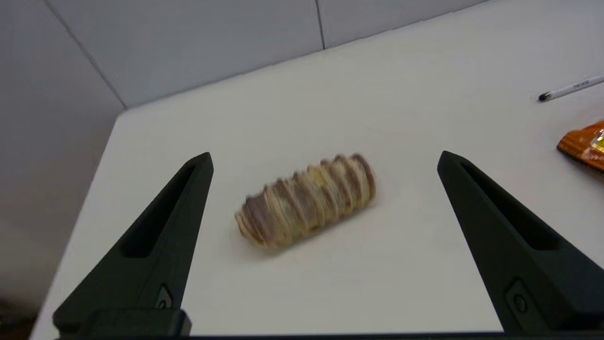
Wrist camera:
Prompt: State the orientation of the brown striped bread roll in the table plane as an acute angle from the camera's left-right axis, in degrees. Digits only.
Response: 23

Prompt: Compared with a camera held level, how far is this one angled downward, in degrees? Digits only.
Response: 45

